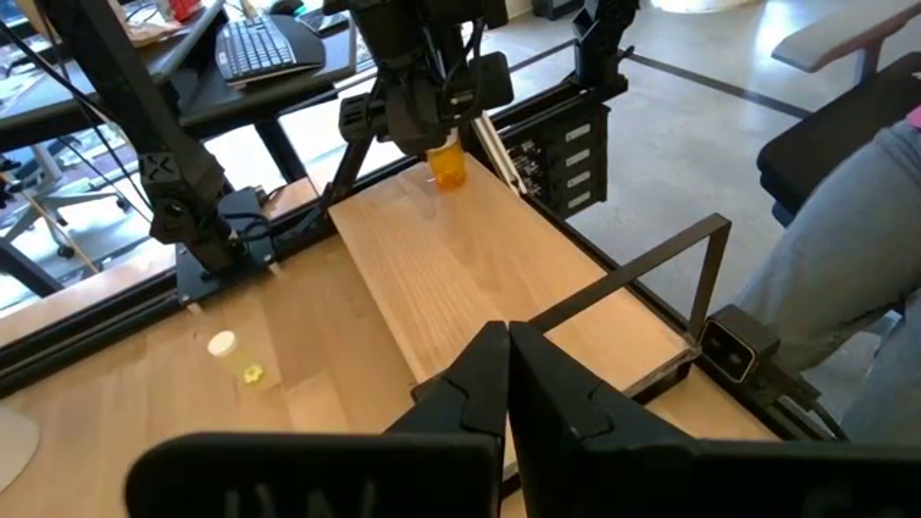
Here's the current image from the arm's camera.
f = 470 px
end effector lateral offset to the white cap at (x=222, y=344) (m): left by 0.24
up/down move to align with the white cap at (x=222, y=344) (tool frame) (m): down by 0.17
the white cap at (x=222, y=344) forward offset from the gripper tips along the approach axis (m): 0.30
